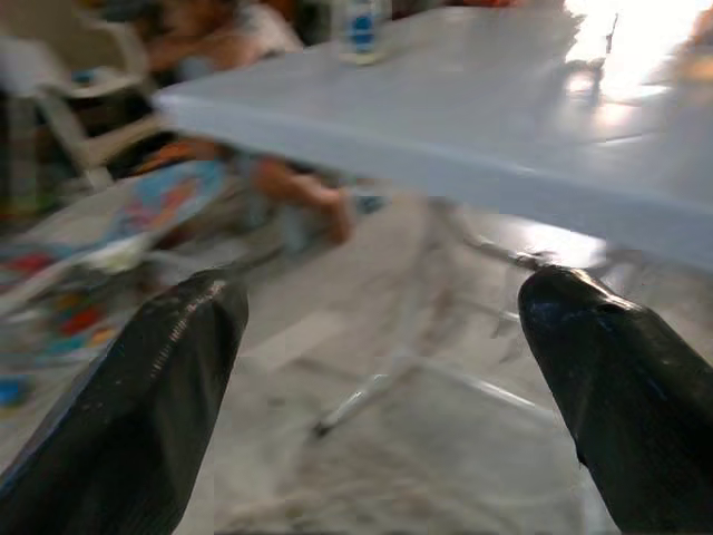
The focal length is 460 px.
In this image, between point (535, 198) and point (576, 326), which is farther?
point (535, 198)

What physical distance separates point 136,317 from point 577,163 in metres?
0.298

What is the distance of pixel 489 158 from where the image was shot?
0.312 metres

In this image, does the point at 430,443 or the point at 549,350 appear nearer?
the point at 549,350

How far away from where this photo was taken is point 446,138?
1.120 ft

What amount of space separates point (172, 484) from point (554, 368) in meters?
0.070

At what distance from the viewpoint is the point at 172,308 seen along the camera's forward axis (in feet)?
0.243

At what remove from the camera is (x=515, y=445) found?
3.053ft

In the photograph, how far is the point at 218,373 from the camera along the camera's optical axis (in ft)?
0.280

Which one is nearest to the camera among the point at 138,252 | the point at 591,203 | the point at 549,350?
the point at 549,350

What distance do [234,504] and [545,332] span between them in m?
0.953

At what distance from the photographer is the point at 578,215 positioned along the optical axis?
28.5 cm

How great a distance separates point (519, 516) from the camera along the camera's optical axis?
834mm

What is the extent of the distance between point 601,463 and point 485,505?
0.904 m

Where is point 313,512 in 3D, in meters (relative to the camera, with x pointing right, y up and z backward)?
(-0.089, -0.466, -0.862)

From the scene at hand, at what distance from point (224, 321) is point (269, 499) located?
3.035 feet

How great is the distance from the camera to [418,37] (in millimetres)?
693

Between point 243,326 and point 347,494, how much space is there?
35.11 inches

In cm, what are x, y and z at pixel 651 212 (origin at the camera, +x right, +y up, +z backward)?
(16.9, 3.2, -26.2)

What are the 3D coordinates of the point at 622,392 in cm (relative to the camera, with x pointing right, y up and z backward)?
(3.9, -1.8, -6.6)

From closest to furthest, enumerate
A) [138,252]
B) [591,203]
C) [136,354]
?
[136,354] < [591,203] < [138,252]

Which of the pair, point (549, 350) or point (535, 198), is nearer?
point (549, 350)

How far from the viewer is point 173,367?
2.55 inches
